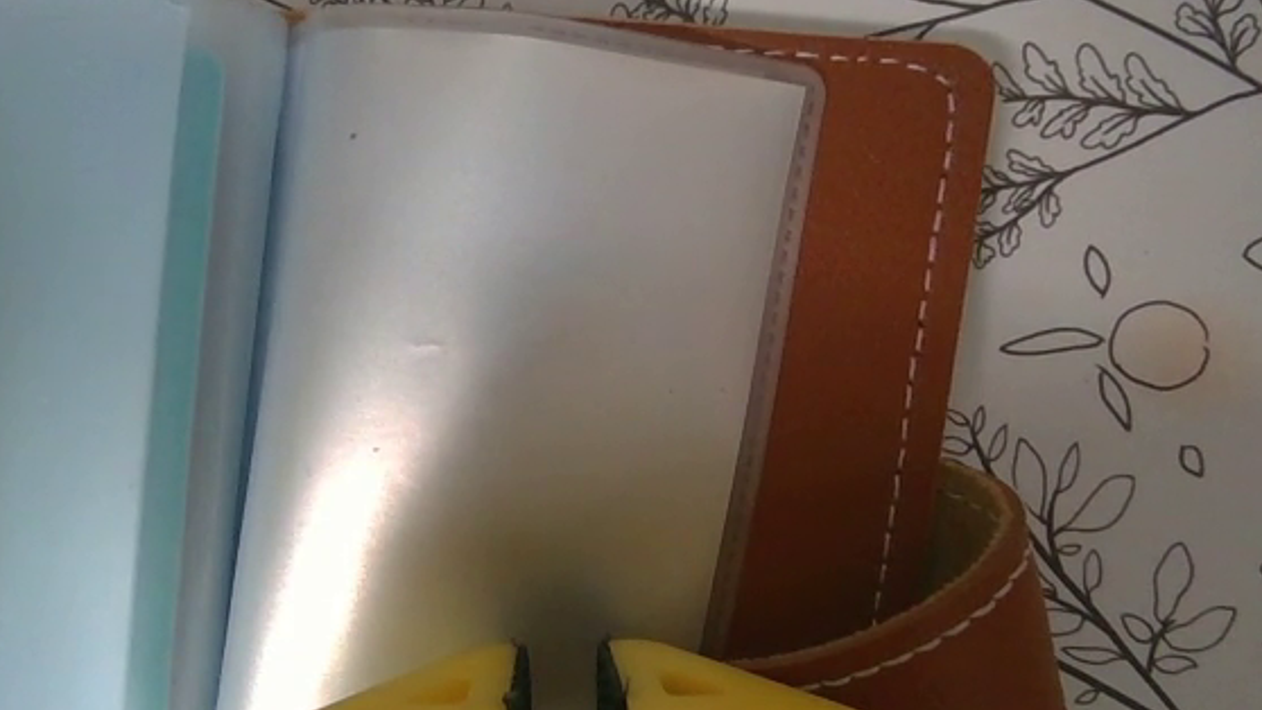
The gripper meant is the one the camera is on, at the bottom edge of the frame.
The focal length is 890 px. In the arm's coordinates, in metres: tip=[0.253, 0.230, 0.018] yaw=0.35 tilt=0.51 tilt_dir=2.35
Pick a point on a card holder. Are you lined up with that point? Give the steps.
Card holder: pixel (887, 326)
Where the gripper would land: (565, 683)
Error right in the picture: about 0.033 m
Error up in the picture: about 0.037 m
Picture right, in the arm's axes = (cos(yaw), sin(yaw)) = (cos(0.35), sin(0.35)) = (0.939, 0.343)
Picture up, in the arm's axes = (-sin(yaw), cos(yaw)) = (-0.343, 0.939)
Move = error right * picture right + error up * picture up = 0.033 * (0.939, 0.343) + 0.037 * (-0.343, 0.939) = (0.018, 0.046) m
Target = tip + move = (0.253, 0.230) + (0.018, 0.046) = (0.271, 0.276) m
Distance to move = sqrt(0.018^2 + 0.046^2) = 0.049 m
Lined up (within 0.02 m)? 0.049 >= 0.02, so no
